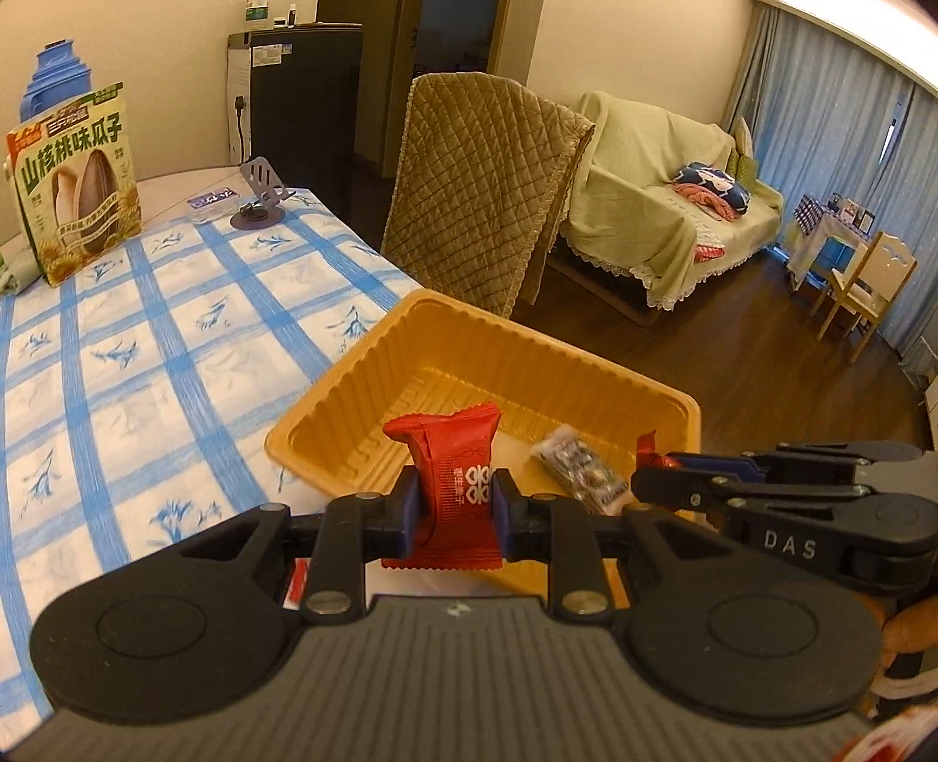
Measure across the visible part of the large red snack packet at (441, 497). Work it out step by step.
Actual size: about 5.3 cm
Edges: (440, 415), (442, 568)
Size in the image = sqrt((442 - 440)^2 + (568 - 415)^2) = 153 px
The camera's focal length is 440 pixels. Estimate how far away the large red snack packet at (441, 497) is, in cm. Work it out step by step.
Distance from the camera = focal length * actual size / size in the image = 440 * 5.3 / 153 = 15.2 cm
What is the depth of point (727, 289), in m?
2.389
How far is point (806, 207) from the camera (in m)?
2.462
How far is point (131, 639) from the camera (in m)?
0.040
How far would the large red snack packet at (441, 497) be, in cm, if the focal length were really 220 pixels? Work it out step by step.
Distance from the camera = focal length * actual size / size in the image = 220 * 5.3 / 153 = 7.6 cm
